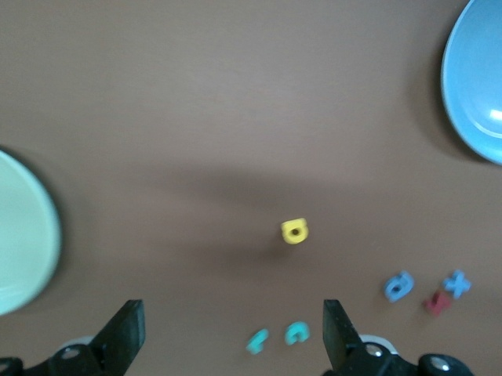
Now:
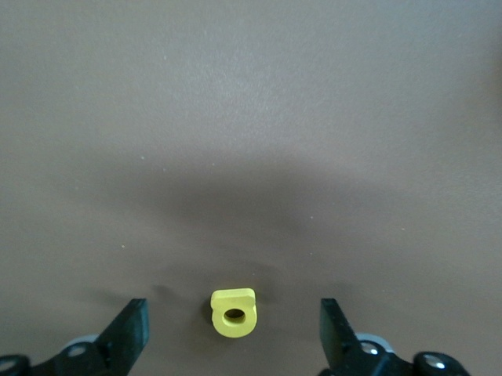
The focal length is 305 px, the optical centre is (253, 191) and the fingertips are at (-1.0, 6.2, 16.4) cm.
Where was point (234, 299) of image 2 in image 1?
[294, 224]
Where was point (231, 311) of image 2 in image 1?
[293, 230]
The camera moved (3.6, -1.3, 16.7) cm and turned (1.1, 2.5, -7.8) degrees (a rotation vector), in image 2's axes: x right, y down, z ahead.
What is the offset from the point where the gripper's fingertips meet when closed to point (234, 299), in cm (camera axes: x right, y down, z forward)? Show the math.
Same point in image 1: (294, 224)
Lens distortion: small
With the camera's turn undone = (294, 224) rotated by (-1.1, -2.5, 7.8) degrees = (275, 234)
Shift in y = 234 − 299 = -65 px
Pixels from centre = 234 − 191 = 43 px
Depth = (focal length × move down − pixels from centre × move ahead) / shift = (305 × (-1.3) − 43 × 16.7) / (-65) = (-396.5 − 718.1) / (-65) = -1114.6 / (-65) = 17.1 cm
Right of the camera = (x − centre x) × depth / focal length = (234 − 253) × 17.1 / 305 = -1.1 cm
Down from the camera = (y − centre y) × depth / focal length = (299 − 191) × 17.1 / 305 = 6.1 cm
From the fingertips = (right, down, depth) − fingertips = (-1.1, 6.1, 17.1) − (-1.0, 6.2, 16.4) = (-0.1, -0.1, 0.7) cm
Between the fingers? maybe
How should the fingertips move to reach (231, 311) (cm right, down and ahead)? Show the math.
Same point in image 1: (293, 230)
Lens distortion: small
With the camera's turn undone = (293, 230) rotated by (-1.1, -2.5, 7.8) degrees = (274, 240)
Shift in y = 240 − 311 = -71 px
Pixels from centre = 240 − 191 = 49 px
Depth = (focal length × move down − pixels from centre × move ahead) / shift = (305 × (-1.3) − 49 × 16.7) / (-71) = (-396.5 − 818.3) / (-71) = -1214.8 / (-71) = 17.1 cm
Right of the camera = (x − centre x) × depth / focal length = (231 − 253) × 17.1 / 305 = -1.2 cm
Down from the camera = (y − centre y) × depth / focal length = (311 − 191) × 17.1 / 305 = 6.7 cm
From the fingertips = (right, down, depth) − fingertips = (-1.2, 6.7, 17.1) − (-1.0, 6.2, 16.4) = (-0.2, 0.5, 0.7) cm
Between the fingers? maybe
